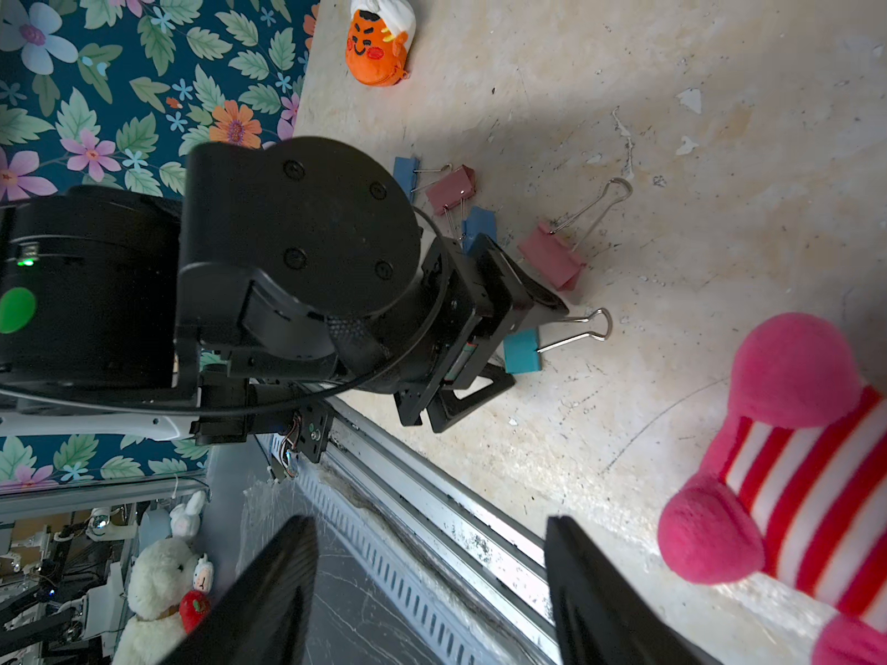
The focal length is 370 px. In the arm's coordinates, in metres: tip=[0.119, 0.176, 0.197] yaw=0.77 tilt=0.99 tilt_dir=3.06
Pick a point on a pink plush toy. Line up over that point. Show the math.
Pink plush toy: pixel (808, 502)
Going straight down, the gripper lands at: (649, 465)
Gap right in the image ≈ 0.069 m
Gap up in the image ≈ -0.001 m
Image right, in the arm's axes = (cos(yaw), sin(yaw)) = (cos(0.77), sin(0.77)) = (0.718, 0.696)
Image up, in the arm's axes = (-sin(yaw), cos(yaw)) = (-0.696, 0.718)
Move = gap right × image right + gap up × image up = 0.069 × (0.718, 0.696) + (-0.001) × (-0.696, 0.718) = (0.050, 0.047) m
Goal = tip + move = (0.119, 0.176) + (0.050, 0.047) = (0.169, 0.223) m
Length of the move = √(0.050² + 0.047²) = 0.069 m
Lined up already (within 0.02 m)? 0.069 ≥ 0.02, so no
